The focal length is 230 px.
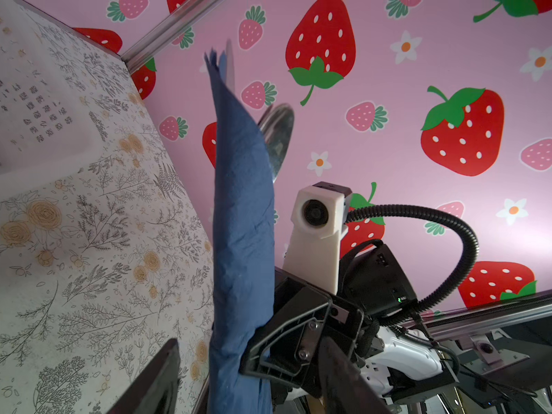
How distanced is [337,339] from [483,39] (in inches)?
27.55

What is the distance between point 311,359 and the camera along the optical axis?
6.58 inches

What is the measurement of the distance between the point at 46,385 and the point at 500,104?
0.911 meters

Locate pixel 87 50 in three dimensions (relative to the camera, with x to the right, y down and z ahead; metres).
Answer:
(-0.412, -0.320, 0.476)

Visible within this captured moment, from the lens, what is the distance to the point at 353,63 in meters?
0.602

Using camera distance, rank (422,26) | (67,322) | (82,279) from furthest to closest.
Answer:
(422,26) > (82,279) > (67,322)

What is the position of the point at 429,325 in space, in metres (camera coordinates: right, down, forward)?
(0.428, 0.314, 0.693)

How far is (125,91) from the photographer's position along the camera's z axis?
54.9cm

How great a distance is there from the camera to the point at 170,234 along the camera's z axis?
0.501 meters

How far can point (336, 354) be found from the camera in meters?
0.081

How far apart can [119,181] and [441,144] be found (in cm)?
72.8

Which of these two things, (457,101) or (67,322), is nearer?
(67,322)

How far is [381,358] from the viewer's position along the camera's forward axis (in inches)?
13.58

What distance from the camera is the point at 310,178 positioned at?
2.172 ft

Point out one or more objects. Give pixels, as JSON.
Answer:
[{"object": "spoon bowl", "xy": [278, 138]}]

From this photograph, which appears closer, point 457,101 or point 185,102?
point 457,101

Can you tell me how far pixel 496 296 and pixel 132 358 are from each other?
870 mm

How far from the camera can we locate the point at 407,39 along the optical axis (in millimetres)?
582
